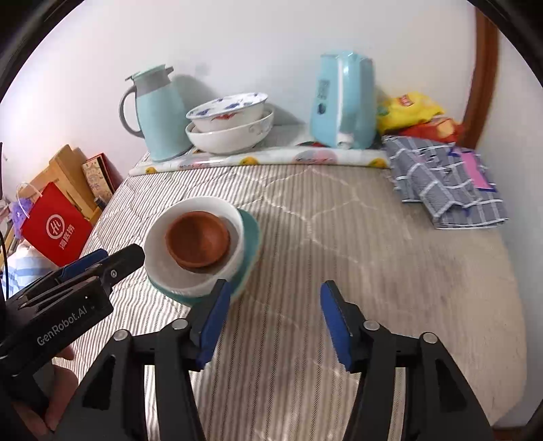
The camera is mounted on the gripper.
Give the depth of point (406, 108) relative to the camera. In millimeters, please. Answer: 343 mm from the camera.
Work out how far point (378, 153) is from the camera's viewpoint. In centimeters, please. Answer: The depth is 34.7 cm.
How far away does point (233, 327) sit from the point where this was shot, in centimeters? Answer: Close to 22.1 cm.
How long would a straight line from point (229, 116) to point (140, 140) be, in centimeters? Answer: About 44.3 cm apart.
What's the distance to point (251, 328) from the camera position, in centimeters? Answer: 22.0 cm, roughly.
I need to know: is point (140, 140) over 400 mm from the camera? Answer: Yes
